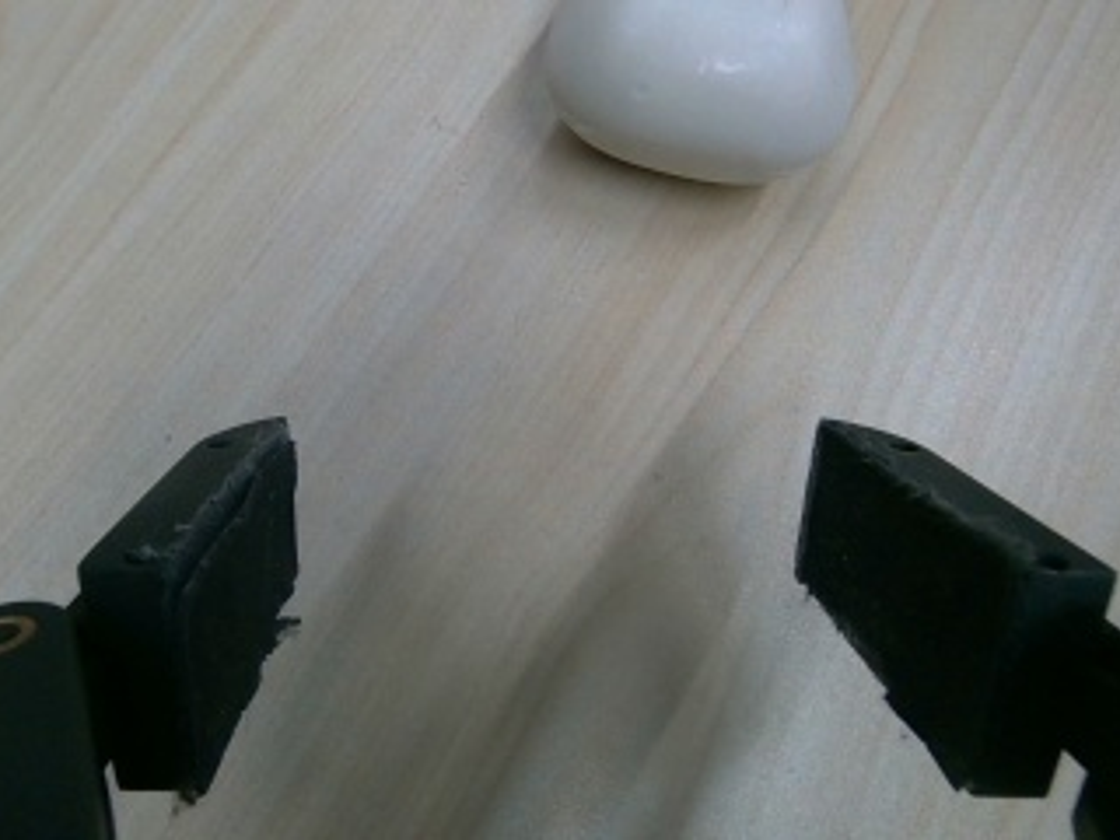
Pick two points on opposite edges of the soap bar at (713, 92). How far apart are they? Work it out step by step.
Physical span ≈ 5.0 cm
Endpoints: (551, 92), (855, 92)
Span in pixels = 855 - 551 = 304 px
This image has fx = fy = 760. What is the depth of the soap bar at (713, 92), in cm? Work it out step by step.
Distance = focal length * physical span / span in pixels = 760 * 5.0 / 304 = 12.5 cm
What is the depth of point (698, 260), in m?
0.14
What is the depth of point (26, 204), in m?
0.14
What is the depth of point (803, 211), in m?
0.14
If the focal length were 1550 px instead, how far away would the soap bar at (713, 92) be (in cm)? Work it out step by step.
Distance = focal length * physical span / span in pixels = 1550 * 5.0 / 304 = 25.5 cm
